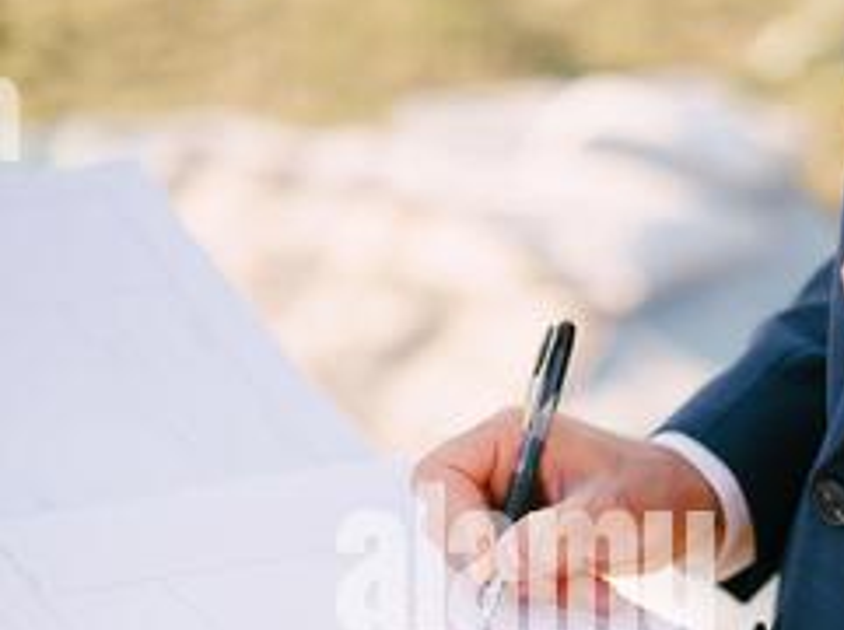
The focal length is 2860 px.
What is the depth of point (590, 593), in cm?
113.2
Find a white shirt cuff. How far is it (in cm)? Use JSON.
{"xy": [730, 502], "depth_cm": 126.9}
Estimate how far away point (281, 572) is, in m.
1.118
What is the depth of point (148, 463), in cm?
116.2
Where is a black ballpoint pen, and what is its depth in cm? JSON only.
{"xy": [534, 439], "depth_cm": 114.7}
